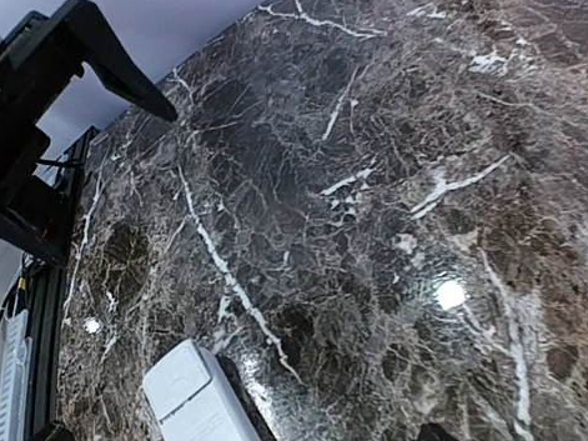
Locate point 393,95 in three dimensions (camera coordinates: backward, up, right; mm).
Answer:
(-319, 97, 79)

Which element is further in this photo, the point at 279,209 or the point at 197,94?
the point at 197,94

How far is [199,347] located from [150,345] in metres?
0.070

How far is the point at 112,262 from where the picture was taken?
1.307ft

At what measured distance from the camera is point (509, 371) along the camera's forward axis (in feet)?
0.571

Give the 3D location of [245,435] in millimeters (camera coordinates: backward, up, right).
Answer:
(-207, -114, -24)

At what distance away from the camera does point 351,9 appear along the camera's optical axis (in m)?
0.431

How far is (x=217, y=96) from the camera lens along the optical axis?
1.558ft

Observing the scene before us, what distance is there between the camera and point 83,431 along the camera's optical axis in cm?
28.7

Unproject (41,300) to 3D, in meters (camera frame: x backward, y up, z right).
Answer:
(-0.442, -0.095, -0.299)

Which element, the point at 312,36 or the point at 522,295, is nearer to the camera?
the point at 522,295

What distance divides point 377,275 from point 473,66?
0.177 m

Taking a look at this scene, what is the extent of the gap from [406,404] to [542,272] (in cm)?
9.4

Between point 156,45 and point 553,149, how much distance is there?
1.894 feet

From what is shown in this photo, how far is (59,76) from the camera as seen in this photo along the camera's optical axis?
0.223 meters

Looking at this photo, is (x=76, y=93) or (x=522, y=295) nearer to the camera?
(x=522, y=295)

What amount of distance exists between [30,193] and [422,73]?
47.7 cm

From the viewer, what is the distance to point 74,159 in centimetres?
63.7

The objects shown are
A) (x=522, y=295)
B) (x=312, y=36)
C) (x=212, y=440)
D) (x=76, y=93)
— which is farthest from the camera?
(x=76, y=93)

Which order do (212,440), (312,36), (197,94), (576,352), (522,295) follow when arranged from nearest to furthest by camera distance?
(576,352) < (522,295) < (212,440) < (312,36) < (197,94)

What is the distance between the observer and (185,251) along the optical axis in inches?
13.58

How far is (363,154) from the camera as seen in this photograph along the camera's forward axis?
0.300m

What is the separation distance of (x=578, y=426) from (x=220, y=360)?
0.211 metres
